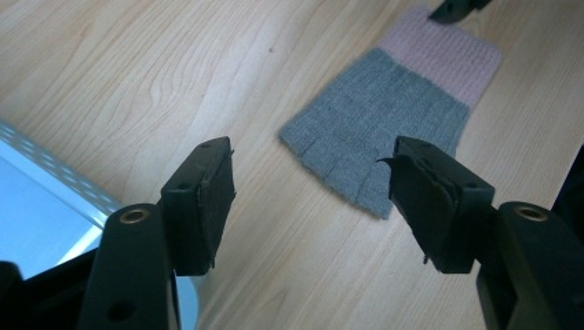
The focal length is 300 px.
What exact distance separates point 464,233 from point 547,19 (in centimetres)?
28.4

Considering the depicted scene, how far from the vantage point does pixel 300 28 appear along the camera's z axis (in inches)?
9.24

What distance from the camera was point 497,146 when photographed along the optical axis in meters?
0.222

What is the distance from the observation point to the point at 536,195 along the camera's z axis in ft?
0.707

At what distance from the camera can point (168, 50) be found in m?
0.223

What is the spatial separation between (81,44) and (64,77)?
0.094 ft

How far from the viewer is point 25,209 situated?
190 millimetres

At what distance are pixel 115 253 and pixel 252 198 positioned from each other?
0.141 meters

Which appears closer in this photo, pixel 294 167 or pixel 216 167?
pixel 216 167

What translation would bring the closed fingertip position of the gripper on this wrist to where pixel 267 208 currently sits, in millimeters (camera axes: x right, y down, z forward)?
(-21, 33, 92)

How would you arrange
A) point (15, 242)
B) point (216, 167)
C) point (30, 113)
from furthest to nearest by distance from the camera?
point (30, 113) > point (15, 242) > point (216, 167)

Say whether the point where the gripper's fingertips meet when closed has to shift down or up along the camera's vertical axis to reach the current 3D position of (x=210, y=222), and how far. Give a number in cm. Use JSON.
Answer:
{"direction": "down", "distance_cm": 2.0}

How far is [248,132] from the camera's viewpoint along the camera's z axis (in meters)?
0.211

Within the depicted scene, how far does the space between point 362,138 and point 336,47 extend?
7.9 centimetres

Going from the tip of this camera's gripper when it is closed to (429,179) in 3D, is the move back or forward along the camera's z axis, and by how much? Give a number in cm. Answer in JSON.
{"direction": "back", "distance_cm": 2.3}

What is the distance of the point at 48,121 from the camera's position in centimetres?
20.5

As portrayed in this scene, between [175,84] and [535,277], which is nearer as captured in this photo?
[535,277]

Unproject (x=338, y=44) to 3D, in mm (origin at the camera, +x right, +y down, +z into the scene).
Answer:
(36, -94, 233)

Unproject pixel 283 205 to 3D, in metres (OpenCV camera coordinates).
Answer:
(-0.006, 0.027, 0.201)

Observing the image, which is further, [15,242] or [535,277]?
[15,242]

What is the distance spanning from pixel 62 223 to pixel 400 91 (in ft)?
0.791

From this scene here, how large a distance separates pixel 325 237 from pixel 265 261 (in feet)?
0.140

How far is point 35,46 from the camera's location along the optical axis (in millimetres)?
217

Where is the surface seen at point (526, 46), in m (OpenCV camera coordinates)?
(0.194, -0.099, 0.245)

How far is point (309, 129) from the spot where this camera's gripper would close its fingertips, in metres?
0.103

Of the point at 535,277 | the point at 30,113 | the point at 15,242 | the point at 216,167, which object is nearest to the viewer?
the point at 535,277

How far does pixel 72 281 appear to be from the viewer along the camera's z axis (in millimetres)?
65
